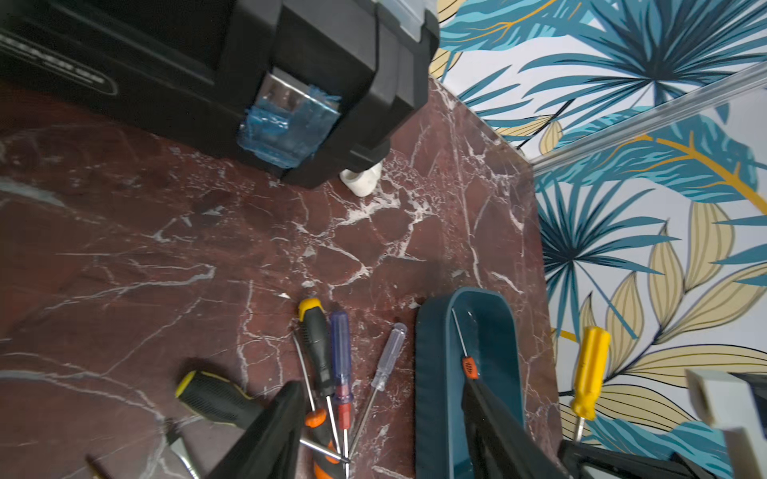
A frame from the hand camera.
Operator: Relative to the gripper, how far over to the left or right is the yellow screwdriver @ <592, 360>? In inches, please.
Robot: 7 in to the right, roughly.
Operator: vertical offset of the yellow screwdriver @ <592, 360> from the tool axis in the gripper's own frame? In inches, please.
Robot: Shift 4 in down.
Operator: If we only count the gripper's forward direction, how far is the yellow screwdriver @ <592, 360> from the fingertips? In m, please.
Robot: Looks like 0.09 m.
